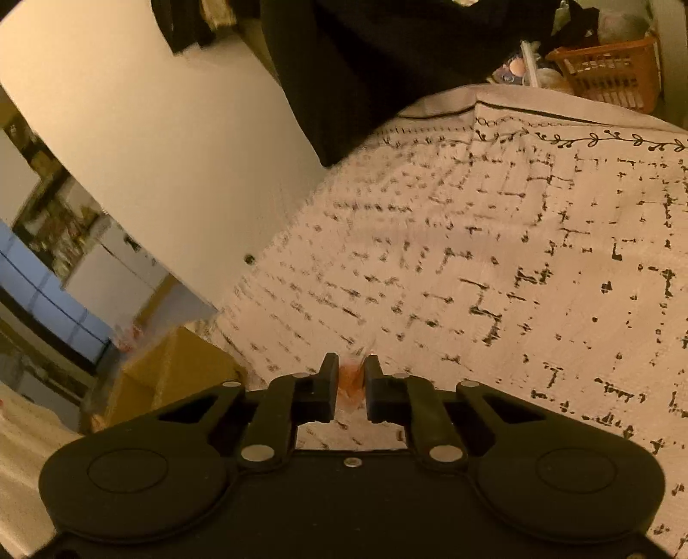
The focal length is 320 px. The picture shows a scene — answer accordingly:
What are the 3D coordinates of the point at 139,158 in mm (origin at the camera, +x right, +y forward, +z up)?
(-817, 961, 475)

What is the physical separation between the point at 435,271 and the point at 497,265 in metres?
0.05

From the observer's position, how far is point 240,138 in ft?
3.91

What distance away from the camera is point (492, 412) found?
68 millimetres

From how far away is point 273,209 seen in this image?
1.37m

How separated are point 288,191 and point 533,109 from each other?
124.4 centimetres

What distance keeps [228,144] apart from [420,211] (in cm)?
116.7

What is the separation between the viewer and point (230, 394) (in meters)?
0.08

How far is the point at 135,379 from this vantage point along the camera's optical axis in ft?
1.03

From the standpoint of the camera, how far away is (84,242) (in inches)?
72.78

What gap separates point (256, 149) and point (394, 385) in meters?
1.37

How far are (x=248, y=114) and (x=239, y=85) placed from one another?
0.14 m

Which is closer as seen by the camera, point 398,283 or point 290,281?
point 398,283

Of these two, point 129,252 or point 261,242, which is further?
point 129,252

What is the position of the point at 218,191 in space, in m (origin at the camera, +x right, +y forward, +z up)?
(-0.551, 1.197, 0.375)

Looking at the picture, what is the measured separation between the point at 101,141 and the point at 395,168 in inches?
46.33

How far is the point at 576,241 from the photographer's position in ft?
0.59

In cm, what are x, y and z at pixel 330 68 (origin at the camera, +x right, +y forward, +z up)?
(-2.9, 35.2, 28.1)

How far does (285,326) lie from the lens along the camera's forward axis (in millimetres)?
323

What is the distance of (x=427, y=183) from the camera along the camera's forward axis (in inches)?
12.13

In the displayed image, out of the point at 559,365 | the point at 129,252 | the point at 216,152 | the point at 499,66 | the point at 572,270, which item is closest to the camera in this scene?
the point at 559,365

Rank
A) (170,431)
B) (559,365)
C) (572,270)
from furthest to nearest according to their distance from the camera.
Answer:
(572,270) → (559,365) → (170,431)

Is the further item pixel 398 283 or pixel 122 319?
pixel 122 319
